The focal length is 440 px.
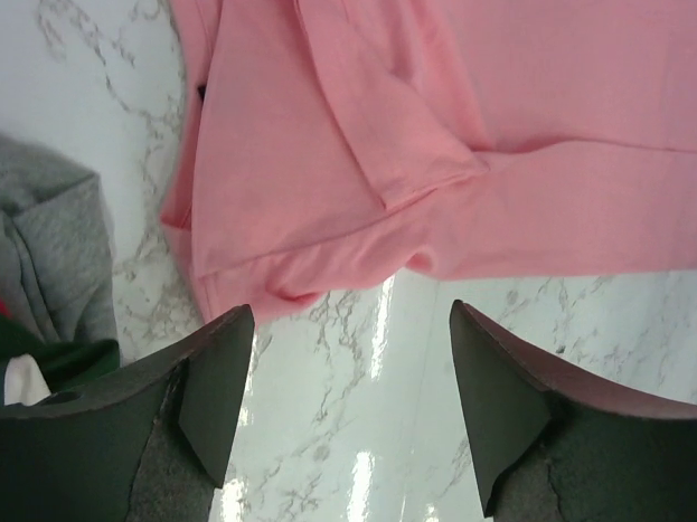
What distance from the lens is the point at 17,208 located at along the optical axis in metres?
0.187

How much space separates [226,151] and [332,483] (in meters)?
0.243

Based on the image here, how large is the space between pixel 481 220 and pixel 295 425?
7.74 inches

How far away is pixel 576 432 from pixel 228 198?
0.209m

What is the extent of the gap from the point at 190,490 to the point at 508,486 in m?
0.070

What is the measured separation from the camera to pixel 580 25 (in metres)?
0.326

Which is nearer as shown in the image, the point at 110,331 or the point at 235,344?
the point at 235,344

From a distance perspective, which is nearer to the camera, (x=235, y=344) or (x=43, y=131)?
(x=235, y=344)

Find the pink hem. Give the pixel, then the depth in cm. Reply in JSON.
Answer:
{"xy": [326, 271], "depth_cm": 27.3}

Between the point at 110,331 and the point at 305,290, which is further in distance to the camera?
the point at 305,290

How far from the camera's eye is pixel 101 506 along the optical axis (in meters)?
0.066

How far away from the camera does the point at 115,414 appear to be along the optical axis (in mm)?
66

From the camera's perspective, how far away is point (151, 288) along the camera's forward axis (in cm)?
23.2

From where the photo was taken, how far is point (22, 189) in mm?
186

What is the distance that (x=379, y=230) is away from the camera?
0.940 ft

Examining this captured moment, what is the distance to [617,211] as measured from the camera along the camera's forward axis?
1.308ft

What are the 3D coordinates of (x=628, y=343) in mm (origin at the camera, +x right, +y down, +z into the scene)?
(299, 89, 460)

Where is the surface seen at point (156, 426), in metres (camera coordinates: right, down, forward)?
(-0.035, 0.030, 0.079)
